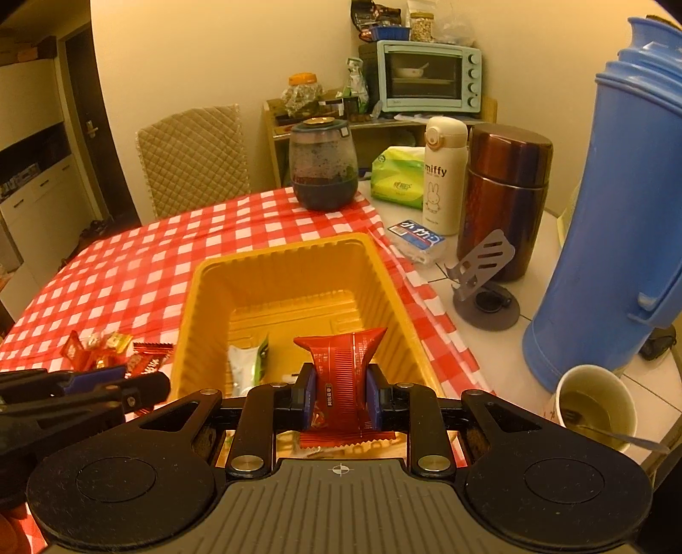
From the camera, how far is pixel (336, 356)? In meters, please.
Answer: approximately 0.14m
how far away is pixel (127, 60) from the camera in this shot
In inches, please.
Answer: approximately 34in
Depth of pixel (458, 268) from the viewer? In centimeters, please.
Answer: approximately 36cm
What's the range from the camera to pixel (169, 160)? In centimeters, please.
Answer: approximately 103cm
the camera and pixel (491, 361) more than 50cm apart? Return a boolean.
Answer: false
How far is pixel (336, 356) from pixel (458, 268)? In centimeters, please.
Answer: approximately 27cm
